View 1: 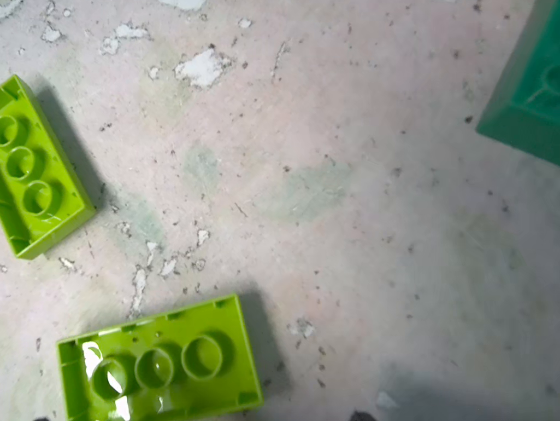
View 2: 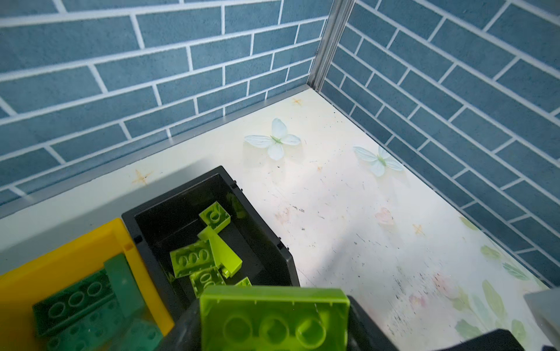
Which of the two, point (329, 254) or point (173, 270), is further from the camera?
point (329, 254)
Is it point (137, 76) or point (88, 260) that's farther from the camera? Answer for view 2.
point (137, 76)
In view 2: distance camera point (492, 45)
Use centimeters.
31.9
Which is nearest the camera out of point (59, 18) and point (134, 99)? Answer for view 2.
point (59, 18)
